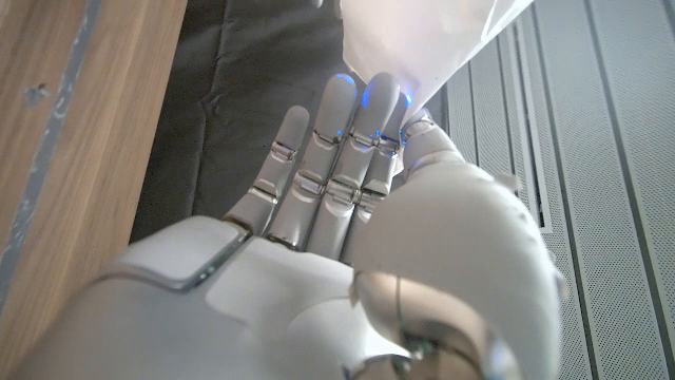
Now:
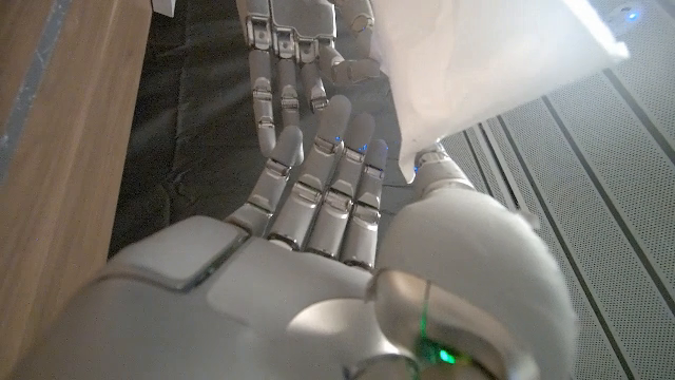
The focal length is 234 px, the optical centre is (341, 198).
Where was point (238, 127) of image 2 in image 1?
[277, 60]
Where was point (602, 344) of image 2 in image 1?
[582, 353]
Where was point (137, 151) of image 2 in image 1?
[181, 64]
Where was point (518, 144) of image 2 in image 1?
[564, 142]
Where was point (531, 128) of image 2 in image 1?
[584, 128]
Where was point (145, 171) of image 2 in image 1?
[186, 85]
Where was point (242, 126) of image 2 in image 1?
[281, 59]
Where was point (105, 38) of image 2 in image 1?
out of view
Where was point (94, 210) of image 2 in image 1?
[143, 110]
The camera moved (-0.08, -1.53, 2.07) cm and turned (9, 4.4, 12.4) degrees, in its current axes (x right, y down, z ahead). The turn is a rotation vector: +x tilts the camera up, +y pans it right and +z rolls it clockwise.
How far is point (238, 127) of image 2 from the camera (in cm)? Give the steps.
Match in image 1: (277, 60)
Lens distortion: small, but non-square pixels can throw off triangulation
Estimated depth: about 62.9 cm
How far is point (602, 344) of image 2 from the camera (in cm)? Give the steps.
Match in image 1: (582, 353)
Lens distortion: small, but non-square pixels can throw off triangulation
Estimated depth: about 88.0 cm
